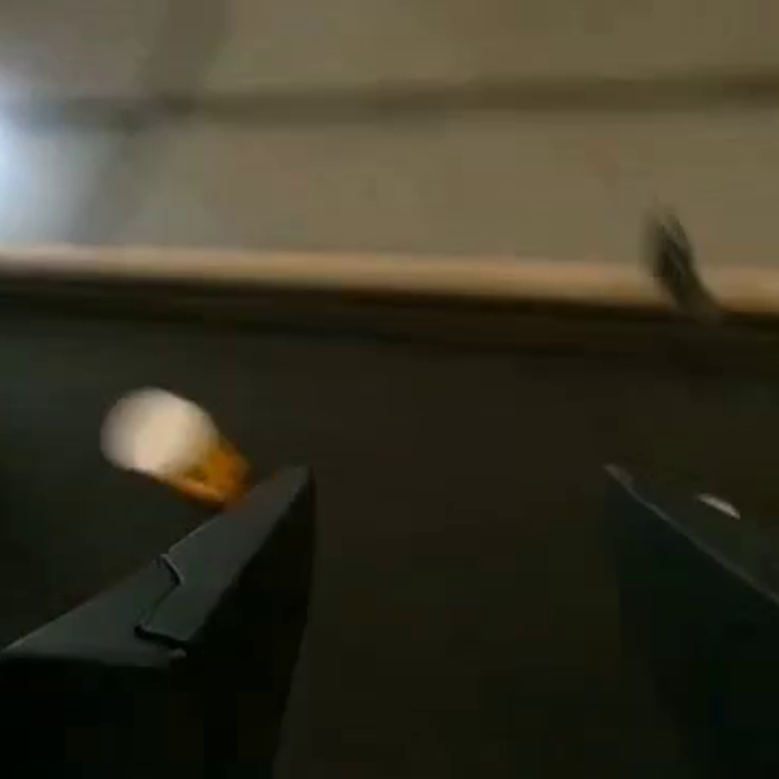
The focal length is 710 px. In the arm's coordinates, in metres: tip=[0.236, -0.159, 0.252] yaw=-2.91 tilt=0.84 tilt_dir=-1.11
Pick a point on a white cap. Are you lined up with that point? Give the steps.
White cap: at (159, 429)
Where the gripper would land if it went straight down: (562, 664)
Gap right in the picture ≈ -0.195 m
Gap up in the picture ≈ 0.112 m
Picture right, in the arm's axes = (cos(yaw), sin(yaw)) = (cos(-2.91), sin(-2.91)) = (-0.973, -0.230)
Picture up, in the arm's axes = (-sin(yaw), cos(yaw)) = (0.230, -0.973)
Move = gap right * picture right + gap up * picture up = -0.195 * (-0.973, -0.230) + 0.112 * (0.230, -0.973) = (0.215, -0.064) m
Target = tip + move = (0.236, -0.159) + (0.215, -0.064) = (0.451, -0.223) m
Distance to move = sqrt(0.215^2 + (-0.064)^2) = 0.224 m
Lined up (within 0.02 m)? 0.224 >= 0.02, so no
